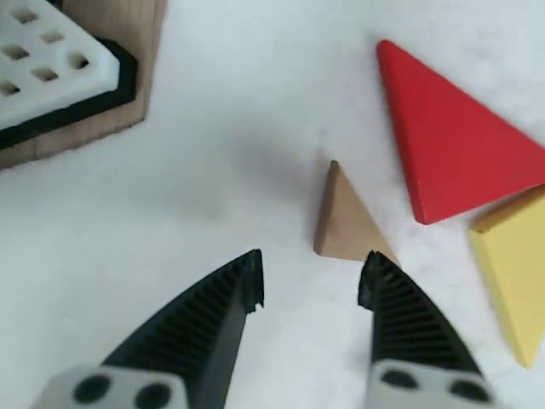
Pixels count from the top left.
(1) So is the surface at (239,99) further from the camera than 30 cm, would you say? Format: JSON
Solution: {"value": false}
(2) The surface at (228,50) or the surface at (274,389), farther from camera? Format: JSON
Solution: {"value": "surface at (274,389)"}
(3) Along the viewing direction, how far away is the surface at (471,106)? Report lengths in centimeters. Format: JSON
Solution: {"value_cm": 14.6}
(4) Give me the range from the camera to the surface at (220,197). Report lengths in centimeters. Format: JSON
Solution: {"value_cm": 13.8}
